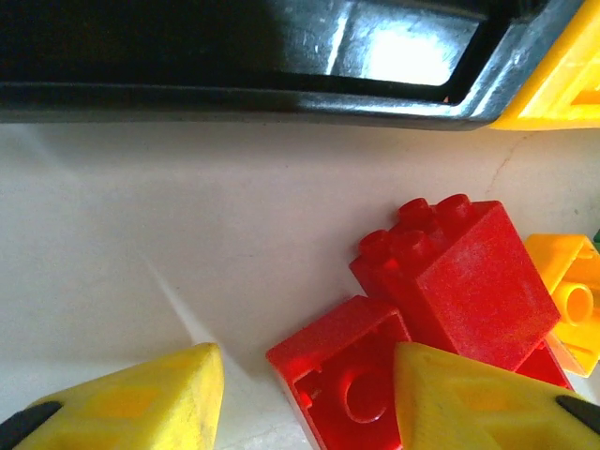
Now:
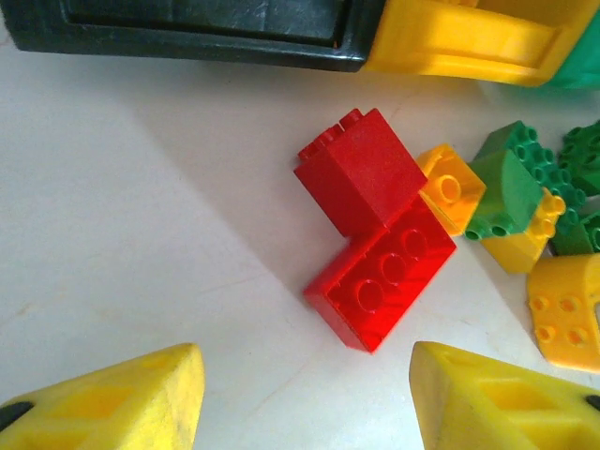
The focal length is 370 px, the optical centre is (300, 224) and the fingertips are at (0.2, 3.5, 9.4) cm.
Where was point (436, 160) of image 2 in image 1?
[569, 265]
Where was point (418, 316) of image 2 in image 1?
out of view
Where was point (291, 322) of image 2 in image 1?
out of view
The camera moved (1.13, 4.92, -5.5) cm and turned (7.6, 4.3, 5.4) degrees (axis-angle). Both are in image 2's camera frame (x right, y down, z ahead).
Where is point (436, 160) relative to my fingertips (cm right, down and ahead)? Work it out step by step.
Match in image 1: (569, 265)
Lens distortion: small
With the camera's turn undone = (569, 265) rotated by (-7.6, -4.3, -5.4) degrees = (538, 289)
Shift in y = 289 - 160 = 129 px
Pixels from centre = 289 - 224 = 65 px
Depth = (focal length · move down - pixels from centre · move ahead) / shift = (370 · 4.92 - 65 · (-5.5)) / 129 = (1820.4 - (-357.5)) / 129 = 2177.9 / 129 = 16.9 cm
Right of the camera = (x - centre x) · depth / focal length = (436 - 300) · 16.9 / 370 = 6.2 cm
Down from the camera = (y - centre y) · depth / focal length = (160 - 224) · 16.9 / 370 = -2.9 cm
From the fingertips = (right, down, depth) - fingertips = (6.2, -2.9, 16.9) - (0.2, 3.5, 9.4) = (6.0, -6.4, 7.5) cm
Between the fingers? no
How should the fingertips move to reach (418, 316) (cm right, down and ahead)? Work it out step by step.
Match in image 1: out of view, so can't triangulate
Estimated depth ≈ 17.9 cm
Right of the camera = (x - centre x) · depth / focal length = (418 - 300) · 17.9 / 370 = 5.7 cm
Down from the camera = (y - centre y) · depth / focal length = (316 - 224) · 17.9 / 370 = 4.5 cm
From the fingertips = (right, down, depth) - fingertips = (5.7, 4.5, 17.9) - (0.2, 3.5, 9.4) = (5.5, 1.0, 8.5) cm
Between the fingers? no
